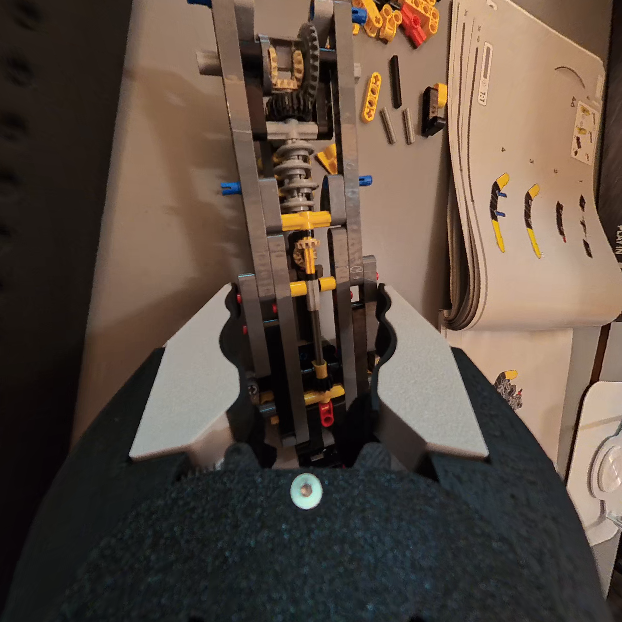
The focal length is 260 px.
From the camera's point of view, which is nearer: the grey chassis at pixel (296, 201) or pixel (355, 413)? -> The grey chassis at pixel (296, 201)
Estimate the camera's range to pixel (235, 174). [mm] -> 153 millimetres
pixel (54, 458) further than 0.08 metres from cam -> Yep
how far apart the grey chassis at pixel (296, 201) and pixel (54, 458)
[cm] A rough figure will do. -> 17 centimetres
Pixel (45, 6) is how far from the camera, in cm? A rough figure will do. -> 10 centimetres
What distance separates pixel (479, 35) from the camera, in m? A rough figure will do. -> 0.21 metres
